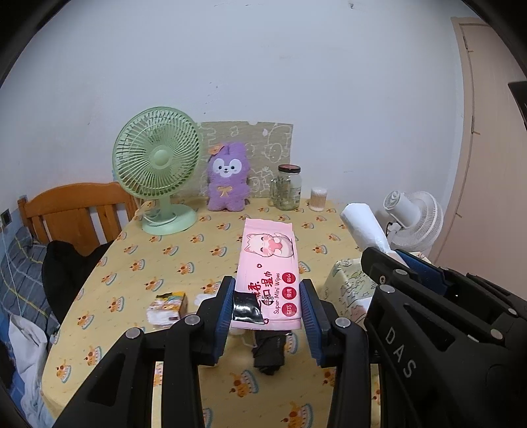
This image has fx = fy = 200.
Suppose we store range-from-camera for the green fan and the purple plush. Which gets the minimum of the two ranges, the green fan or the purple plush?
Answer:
The green fan.
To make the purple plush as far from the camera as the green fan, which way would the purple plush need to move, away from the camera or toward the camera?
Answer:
Toward the camera.
